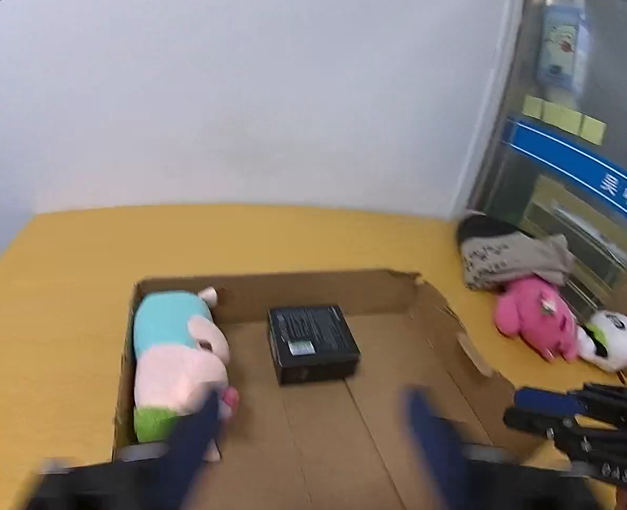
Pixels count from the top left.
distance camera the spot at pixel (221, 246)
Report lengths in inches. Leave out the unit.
25

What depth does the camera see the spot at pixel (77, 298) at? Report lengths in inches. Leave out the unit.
17

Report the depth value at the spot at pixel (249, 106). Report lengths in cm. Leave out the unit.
72

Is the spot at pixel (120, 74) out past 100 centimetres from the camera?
no

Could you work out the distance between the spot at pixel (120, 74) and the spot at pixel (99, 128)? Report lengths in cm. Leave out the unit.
14

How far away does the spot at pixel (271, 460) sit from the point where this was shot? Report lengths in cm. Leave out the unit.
28

